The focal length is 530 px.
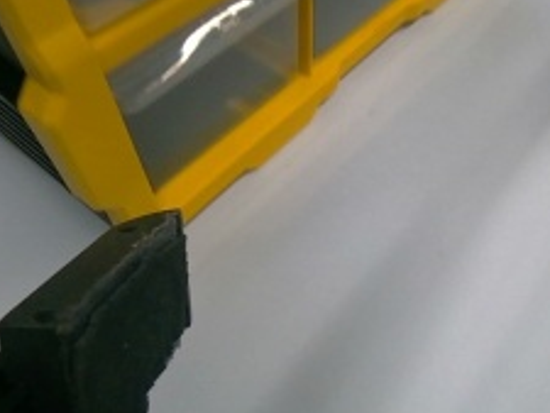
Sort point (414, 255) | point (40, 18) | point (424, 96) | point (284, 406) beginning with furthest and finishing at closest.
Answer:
point (424, 96) → point (414, 255) → point (284, 406) → point (40, 18)

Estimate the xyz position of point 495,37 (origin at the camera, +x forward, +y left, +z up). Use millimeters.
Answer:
(372, -163, 126)

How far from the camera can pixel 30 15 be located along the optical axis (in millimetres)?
163

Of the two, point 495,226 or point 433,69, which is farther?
point 433,69

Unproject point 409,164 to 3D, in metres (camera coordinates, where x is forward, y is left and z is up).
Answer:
(0.309, -0.081, 0.025)

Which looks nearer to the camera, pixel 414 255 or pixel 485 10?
pixel 414 255

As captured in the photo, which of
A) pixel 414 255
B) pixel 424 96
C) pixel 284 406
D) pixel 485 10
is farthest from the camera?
pixel 485 10

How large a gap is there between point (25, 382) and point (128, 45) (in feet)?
0.491

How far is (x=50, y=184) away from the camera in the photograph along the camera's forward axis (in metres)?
0.313

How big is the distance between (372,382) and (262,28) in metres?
0.178

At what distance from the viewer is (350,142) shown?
1.053 ft

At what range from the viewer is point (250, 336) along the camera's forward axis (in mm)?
257

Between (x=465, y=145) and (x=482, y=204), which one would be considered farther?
(x=465, y=145)

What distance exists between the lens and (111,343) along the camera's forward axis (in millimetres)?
76

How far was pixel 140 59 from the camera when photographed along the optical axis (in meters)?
0.204

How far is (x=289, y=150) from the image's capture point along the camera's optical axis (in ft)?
1.048

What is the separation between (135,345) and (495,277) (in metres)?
0.229

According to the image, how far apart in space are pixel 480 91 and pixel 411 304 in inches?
6.56

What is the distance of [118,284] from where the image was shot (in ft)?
0.257

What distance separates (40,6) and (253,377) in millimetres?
168

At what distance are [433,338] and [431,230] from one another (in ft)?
0.203

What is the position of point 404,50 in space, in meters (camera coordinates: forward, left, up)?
(0.368, -0.092, 0.112)

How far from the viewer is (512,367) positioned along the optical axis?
23.9 cm
